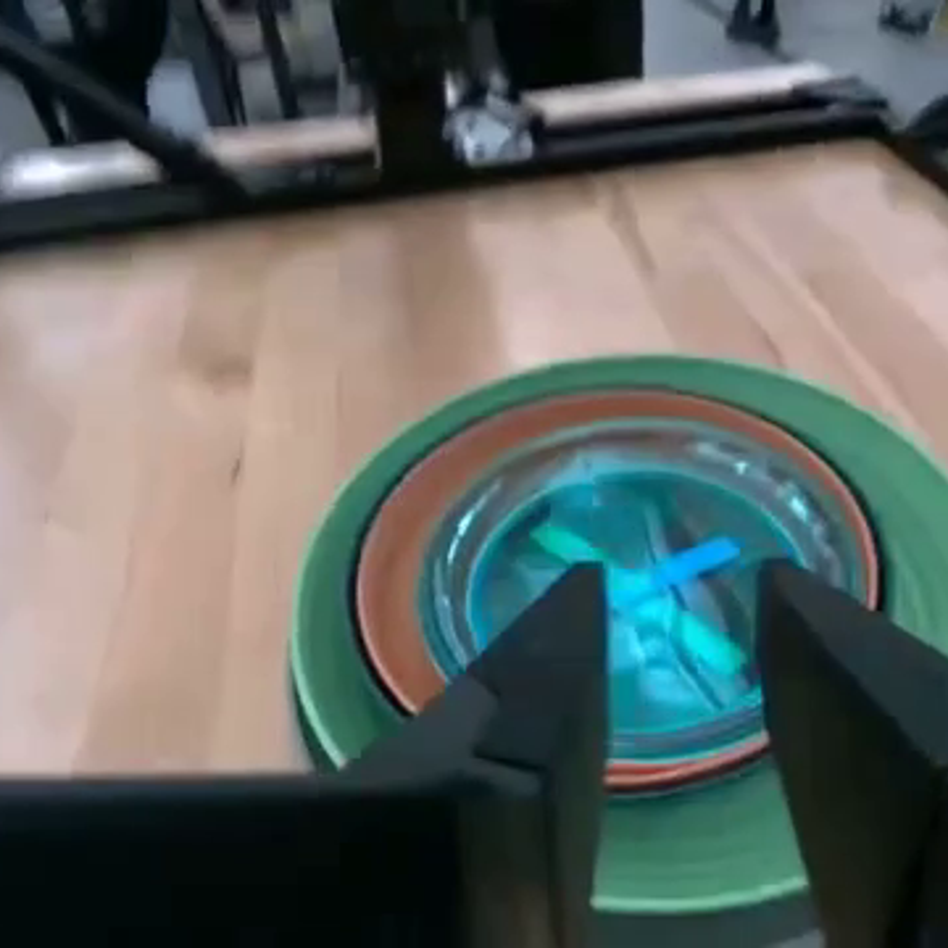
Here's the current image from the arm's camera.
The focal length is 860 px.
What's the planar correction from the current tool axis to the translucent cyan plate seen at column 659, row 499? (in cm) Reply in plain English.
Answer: Move the gripper 1.7 centimeters right and 7.7 centimeters down.
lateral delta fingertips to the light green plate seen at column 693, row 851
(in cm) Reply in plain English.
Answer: I'd say 1.7 centimeters right.
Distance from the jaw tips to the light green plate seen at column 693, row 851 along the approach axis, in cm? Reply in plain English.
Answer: Still 8.5 centimeters.
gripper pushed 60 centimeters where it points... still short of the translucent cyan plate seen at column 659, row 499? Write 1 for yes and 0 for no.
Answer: 0
